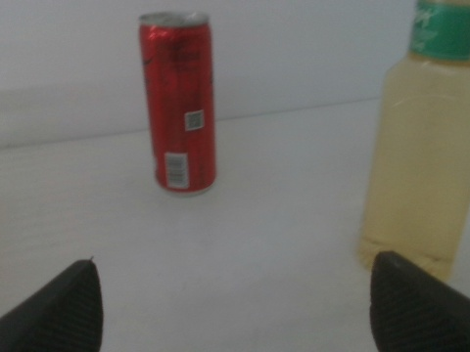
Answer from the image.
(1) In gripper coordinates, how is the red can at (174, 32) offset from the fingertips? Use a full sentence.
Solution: The end effector reaches the red can with its fingertips after moving 3 centimeters to the left, 5 centimeters up and 22 centimeters forward.
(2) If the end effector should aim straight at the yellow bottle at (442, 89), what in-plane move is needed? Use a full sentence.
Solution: Depth aside, aligning with the yellow bottle needs a move of 11 centimeters to the right and 3 centimeters up.
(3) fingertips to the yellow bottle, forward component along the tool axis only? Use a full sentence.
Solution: Along the gripper's pointing direction, the yellow bottle lies ahead of the fingertips by 14 centimeters.
